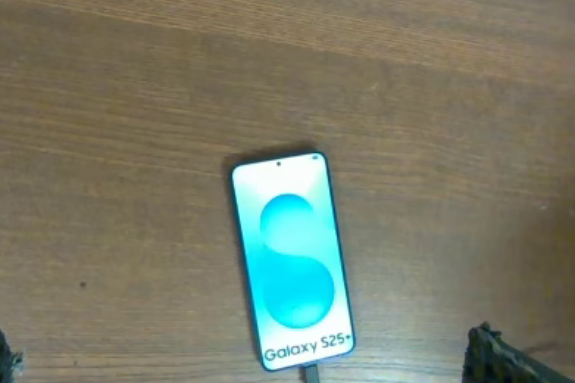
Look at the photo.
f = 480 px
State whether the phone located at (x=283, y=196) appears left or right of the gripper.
right
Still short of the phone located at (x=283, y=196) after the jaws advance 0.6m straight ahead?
nope
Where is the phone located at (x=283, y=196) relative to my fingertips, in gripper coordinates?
right: 0.027m, down: 0.091m, forward: 0.249m
